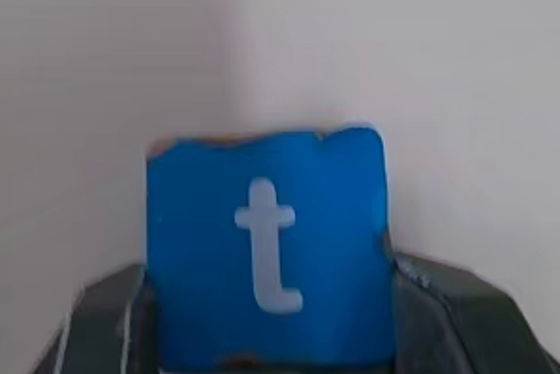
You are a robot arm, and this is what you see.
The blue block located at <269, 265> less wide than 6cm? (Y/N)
Y
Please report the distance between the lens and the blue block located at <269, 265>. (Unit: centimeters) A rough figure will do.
10
